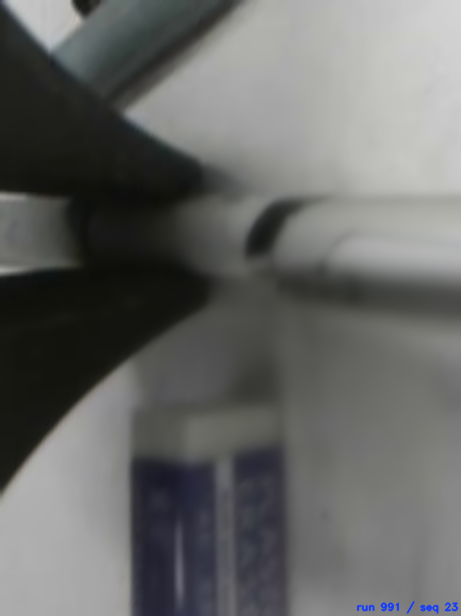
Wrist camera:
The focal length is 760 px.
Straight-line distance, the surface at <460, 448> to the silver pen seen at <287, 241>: 3.4 cm.
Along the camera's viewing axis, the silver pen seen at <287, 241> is 9.8 cm out.
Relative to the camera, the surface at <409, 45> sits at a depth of 9.6 cm.
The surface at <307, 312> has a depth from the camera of 10.6 cm.
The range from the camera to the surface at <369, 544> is 10.1 cm.
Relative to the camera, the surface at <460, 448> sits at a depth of 9.3 cm.
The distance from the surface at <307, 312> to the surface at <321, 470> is 2.2 cm.
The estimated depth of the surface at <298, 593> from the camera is 10.7 cm.
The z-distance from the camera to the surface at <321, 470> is 10.5 cm.
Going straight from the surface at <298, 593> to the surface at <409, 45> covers 7.6 cm.
